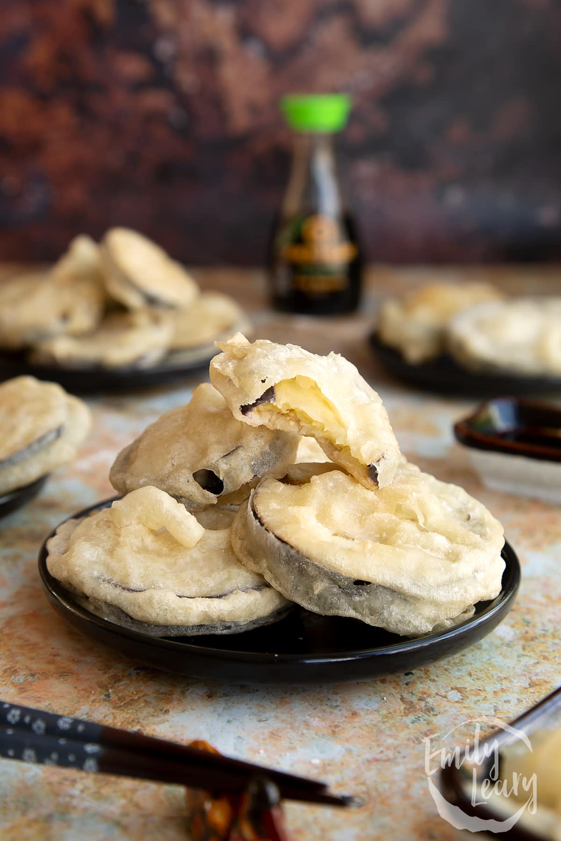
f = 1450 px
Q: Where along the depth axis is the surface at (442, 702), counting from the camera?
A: Looks like 44.8 centimeters.
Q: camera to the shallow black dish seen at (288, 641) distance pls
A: Depth: 44.1 centimeters.
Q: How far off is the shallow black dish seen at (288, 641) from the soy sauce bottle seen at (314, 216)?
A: It comes to 50.4 centimeters.
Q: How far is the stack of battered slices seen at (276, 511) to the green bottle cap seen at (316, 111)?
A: Looks like 49.3 centimeters.
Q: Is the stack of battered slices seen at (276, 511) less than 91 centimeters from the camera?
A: Yes.
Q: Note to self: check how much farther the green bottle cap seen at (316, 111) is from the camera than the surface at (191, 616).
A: It's 45.3 centimeters farther away.
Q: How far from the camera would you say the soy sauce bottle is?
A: I'd estimate 90.6 centimeters.
